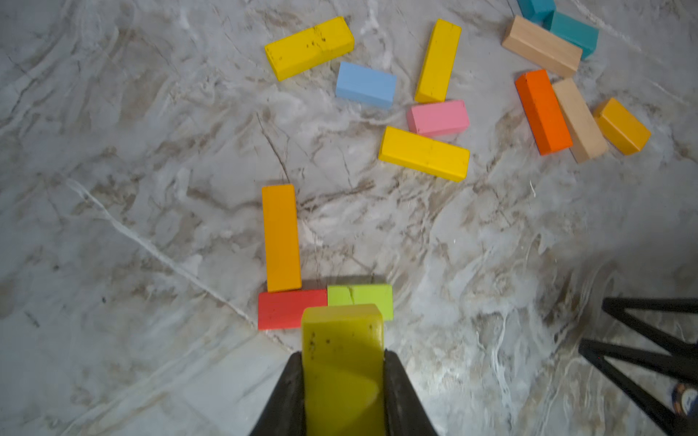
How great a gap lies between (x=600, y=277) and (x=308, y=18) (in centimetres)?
42.7

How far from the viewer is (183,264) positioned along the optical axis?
0.741 ft

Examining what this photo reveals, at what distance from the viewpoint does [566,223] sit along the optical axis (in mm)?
278

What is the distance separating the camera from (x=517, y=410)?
0.791ft

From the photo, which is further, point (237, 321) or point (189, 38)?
point (189, 38)

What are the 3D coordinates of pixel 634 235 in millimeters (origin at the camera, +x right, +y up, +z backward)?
(338, -8, -285)

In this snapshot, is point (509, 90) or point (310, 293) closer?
point (310, 293)

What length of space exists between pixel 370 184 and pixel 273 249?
0.115 metres

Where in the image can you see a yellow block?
(341, 332)

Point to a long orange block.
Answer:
(281, 237)

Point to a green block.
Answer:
(362, 298)

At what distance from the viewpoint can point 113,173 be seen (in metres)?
0.230

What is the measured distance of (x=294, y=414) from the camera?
0.241 ft

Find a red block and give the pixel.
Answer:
(291, 309)

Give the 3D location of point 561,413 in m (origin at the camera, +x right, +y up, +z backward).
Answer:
(0.219, -0.175, -0.245)

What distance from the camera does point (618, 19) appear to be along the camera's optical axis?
337mm

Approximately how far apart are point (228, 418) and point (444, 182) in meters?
0.295

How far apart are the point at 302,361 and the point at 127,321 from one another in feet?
0.721

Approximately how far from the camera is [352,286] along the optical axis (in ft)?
0.749

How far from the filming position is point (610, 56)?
0.324m

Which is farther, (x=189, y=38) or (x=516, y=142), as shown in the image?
(x=516, y=142)
